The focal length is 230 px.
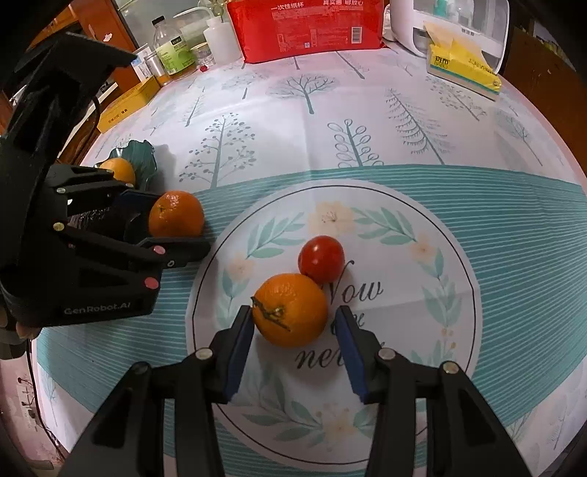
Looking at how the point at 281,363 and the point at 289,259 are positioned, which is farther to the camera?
the point at 289,259

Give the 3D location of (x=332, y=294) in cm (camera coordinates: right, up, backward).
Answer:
(2.3, -2.5, -13.2)

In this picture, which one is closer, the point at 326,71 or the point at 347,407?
the point at 347,407

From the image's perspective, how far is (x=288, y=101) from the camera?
224 millimetres

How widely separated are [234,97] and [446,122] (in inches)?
10.89

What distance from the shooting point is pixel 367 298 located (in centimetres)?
12.8

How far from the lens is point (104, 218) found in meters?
0.132

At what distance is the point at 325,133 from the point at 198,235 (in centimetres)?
14.4

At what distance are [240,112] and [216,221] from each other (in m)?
0.158

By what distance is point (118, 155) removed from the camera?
221mm

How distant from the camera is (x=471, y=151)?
15.9cm

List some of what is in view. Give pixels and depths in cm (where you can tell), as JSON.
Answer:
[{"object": "printed white circle", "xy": [403, 293], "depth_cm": 12.5}, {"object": "tree-print tablecloth", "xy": [312, 109], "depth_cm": 20.8}, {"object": "yellow tissue box", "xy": [462, 69]}, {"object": "red paper-cup pack", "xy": [306, 29]}, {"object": "red tomato", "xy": [322, 258], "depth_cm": 11.9}, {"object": "dish", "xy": [141, 152], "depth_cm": 20.6}]

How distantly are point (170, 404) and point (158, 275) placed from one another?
101 millimetres

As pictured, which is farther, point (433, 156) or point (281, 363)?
point (433, 156)

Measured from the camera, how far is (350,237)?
0.145m

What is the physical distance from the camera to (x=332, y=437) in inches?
3.84

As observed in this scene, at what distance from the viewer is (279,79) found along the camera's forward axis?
25.7cm

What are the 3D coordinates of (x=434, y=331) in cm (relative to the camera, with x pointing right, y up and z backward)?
(8.6, -4.9, -11.2)
